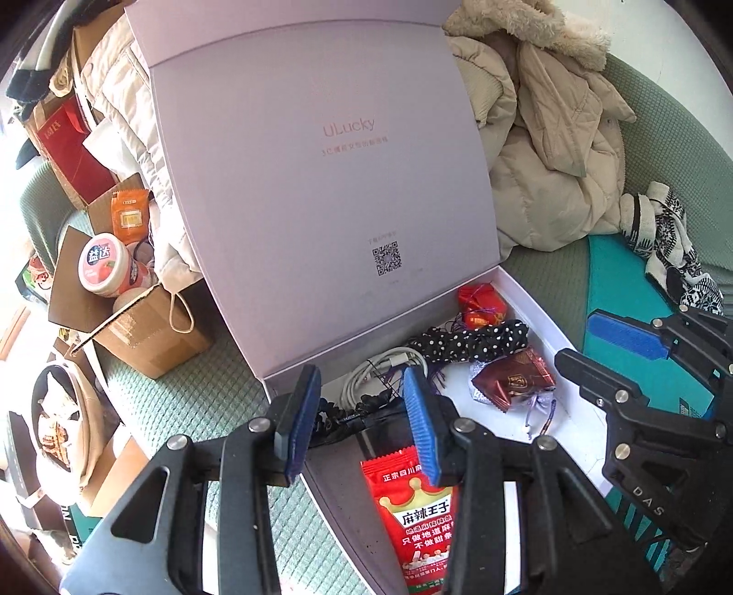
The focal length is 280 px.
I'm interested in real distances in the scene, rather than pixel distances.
The Euclidean distance from pixel <158, 270> to pixel <393, 430> measures 227 millimetres.
Out of pixel <308, 527> and pixel <602, 284>, closest to the camera is pixel <308, 527>.
A straight line from pixel <262, 273> to pixel <227, 344> would be 161 millimetres long.
In the real scene, pixel <413, 345> and pixel <308, 527> are separated by 209 millimetres, point to point.
When pixel <227, 344> and pixel <393, 430> are compared by distance to the camera, the closer is pixel <393, 430>.
The camera sees pixel <158, 270> at a depth of 176 millimetres.
The distance between the lens and pixel <413, 345> is 275 millimetres.
